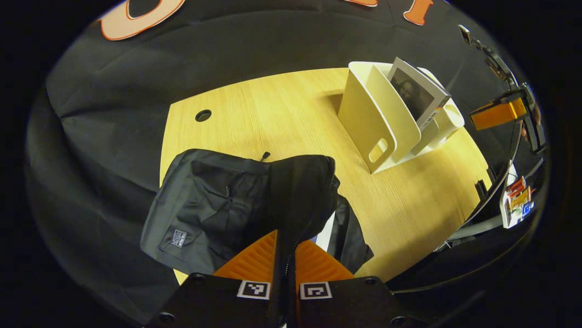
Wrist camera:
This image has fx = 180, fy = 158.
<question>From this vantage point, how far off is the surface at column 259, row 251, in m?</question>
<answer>approximately 0.104m</answer>
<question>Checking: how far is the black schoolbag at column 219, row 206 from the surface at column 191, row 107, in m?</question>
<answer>approximately 0.441m</answer>
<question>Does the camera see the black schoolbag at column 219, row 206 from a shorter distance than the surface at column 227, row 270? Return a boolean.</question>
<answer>false</answer>
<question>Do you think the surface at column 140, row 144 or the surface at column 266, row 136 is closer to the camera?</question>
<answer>the surface at column 266, row 136</answer>
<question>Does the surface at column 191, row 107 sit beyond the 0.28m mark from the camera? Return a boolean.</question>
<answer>true</answer>
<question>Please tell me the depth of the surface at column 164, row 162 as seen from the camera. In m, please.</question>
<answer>approximately 0.413m</answer>
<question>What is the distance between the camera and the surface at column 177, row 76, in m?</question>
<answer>approximately 0.414m</answer>
